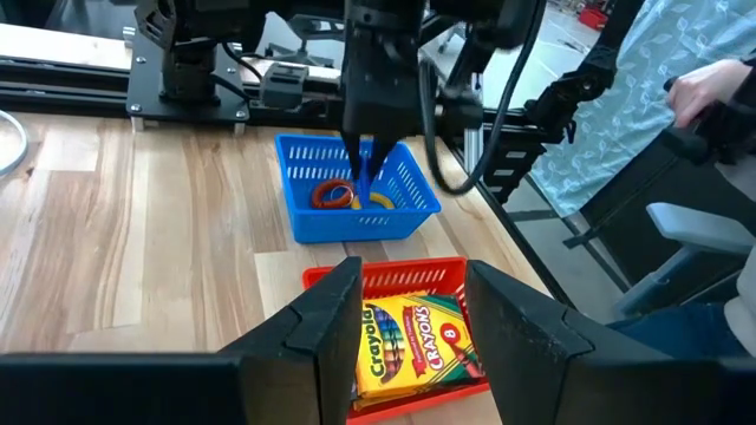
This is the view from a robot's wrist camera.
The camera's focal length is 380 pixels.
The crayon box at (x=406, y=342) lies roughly 19.7 centimetres from the fingertips.
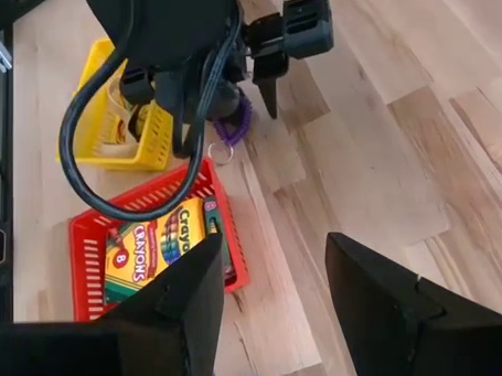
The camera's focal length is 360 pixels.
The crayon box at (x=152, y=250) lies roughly 22.0 centimetres from the fingertips.
